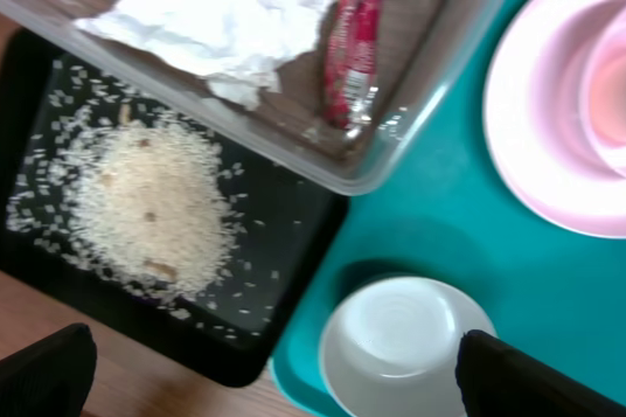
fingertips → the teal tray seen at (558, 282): 29.6 centimeters
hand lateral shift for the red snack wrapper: Right by 4.7 centimeters
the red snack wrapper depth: 24.4 centimeters
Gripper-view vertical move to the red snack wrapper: Up
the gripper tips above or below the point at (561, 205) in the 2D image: Below
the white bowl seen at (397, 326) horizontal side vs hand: Right
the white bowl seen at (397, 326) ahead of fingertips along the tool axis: 16.4 centimeters
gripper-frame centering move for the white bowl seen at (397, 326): Right by 9.5 centimeters, then down by 15.0 centimeters
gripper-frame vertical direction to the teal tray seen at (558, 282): Down
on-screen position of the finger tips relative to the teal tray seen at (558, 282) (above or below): Below
